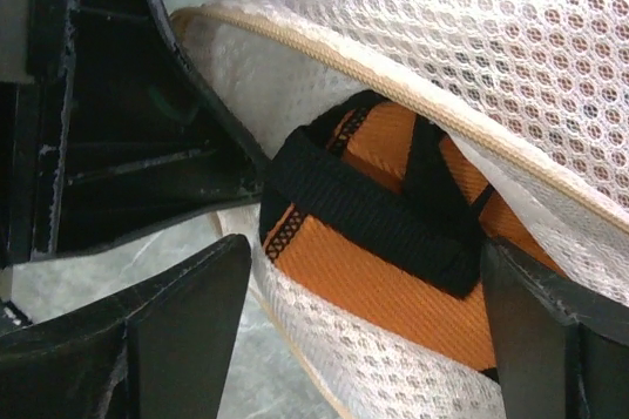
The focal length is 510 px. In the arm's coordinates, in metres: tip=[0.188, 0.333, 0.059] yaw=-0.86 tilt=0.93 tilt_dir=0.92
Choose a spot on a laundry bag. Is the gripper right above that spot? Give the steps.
Laundry bag: pixel (594, 102)
Going straight down, the gripper lands at: (365, 247)
Error right in the picture ≈ 0.060 m
Error up in the picture ≈ 0.036 m
Picture right, in the arm's axes = (cos(yaw), sin(yaw)) = (cos(-0.86), sin(-0.86)) = (0.652, -0.758)
Picture up, in the arm's axes = (-sin(yaw), cos(yaw)) = (0.758, 0.652)
Move = error right × picture right + error up × picture up = 0.060 × (0.652, -0.758) + 0.036 × (0.758, 0.652) = (0.066, -0.022) m
Goal = tip + move = (0.188, 0.333) + (0.066, -0.022) = (0.254, 0.311) m
Distance to move = √(0.066² + (-0.022)²) = 0.070 m
Lined up (within 0.02 m)? 0.070 ≥ 0.02, so no
